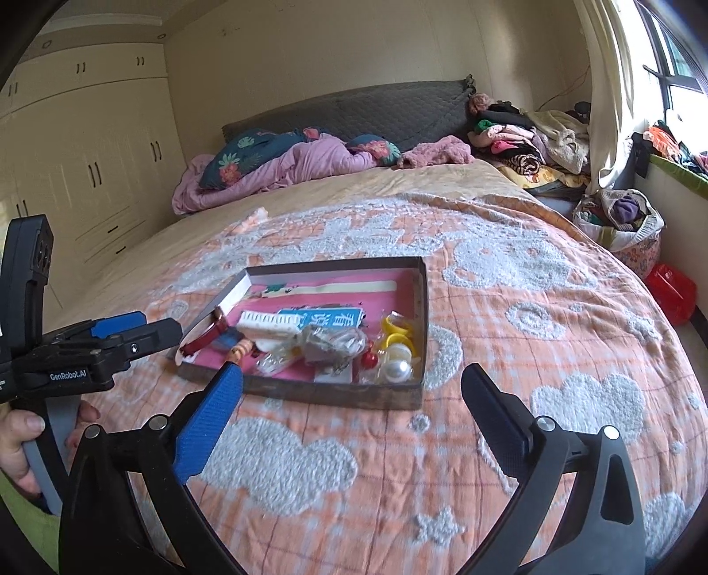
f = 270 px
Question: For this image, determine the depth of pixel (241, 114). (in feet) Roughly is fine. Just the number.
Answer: 7

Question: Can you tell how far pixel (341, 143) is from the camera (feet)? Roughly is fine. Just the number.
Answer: 5

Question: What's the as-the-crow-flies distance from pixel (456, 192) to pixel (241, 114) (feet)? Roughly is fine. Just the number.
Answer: 7

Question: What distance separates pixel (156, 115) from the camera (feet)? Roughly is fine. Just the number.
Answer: 6

